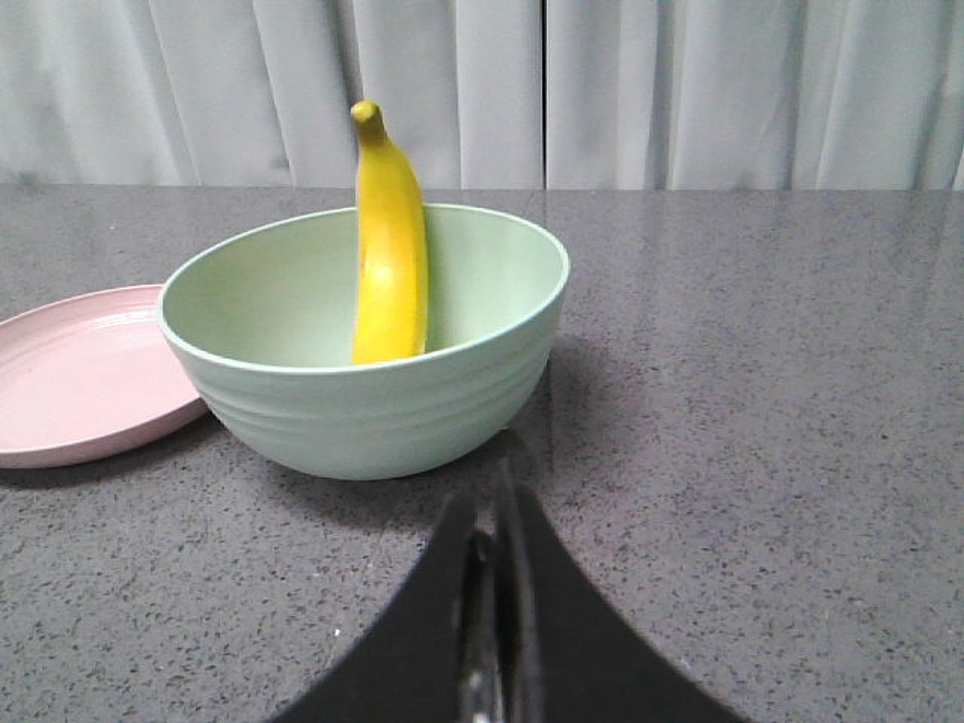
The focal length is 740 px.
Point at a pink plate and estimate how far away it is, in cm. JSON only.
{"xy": [95, 384], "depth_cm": 46.6}
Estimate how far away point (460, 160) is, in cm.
79.7
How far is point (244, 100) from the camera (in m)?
0.80
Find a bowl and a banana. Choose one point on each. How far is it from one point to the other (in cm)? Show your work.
Bowl: at (256, 315), depth ≈ 42.0 cm
Banana: at (393, 259), depth ≈ 40.7 cm
Difference across the image ≈ 8.4 cm
Depth difference = 42.0 - 40.7 = 1.3 cm
Total distance = √(difference across the image² + depth difference²) = √(8.4² + 1.3²) = 8.5 cm
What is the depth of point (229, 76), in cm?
78.7
